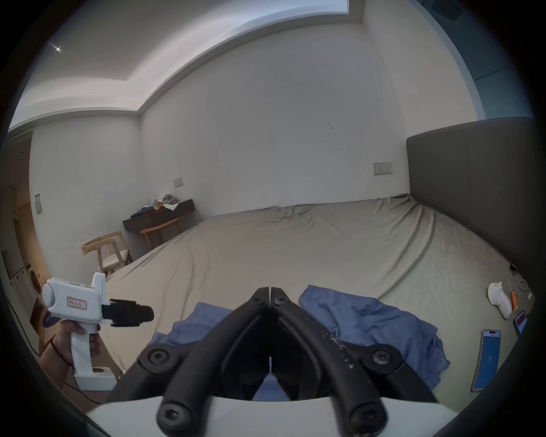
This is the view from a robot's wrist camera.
how far away is the surface at 382,170 from the camera in this shot
Report lengths in mm. No need to be exact. Tell me briefly. Maybe 1111 millimeters.
Can you measure the surface at 290,219 to the surface at 219,265? Report lengths in mm. No need to be exact. Tell me briefly. It's about 600 millimeters.
Can you tell how far the surface at 202,251 is from the camera? Report lengths in mm. No need to be exact. Tell me briefly. It's roughly 834 millimeters from the lens.
Does the surface at 223,314 lie beyond 600 millimeters of the camera? (yes/no) No
Which has the lower depth value, the surface at 268,104 or the surface at 219,265? Tell me briefly. I'd say the surface at 219,265.
Is the surface at 290,219 located more distant from the camera compared to the surface at 371,226? (yes/no) Yes
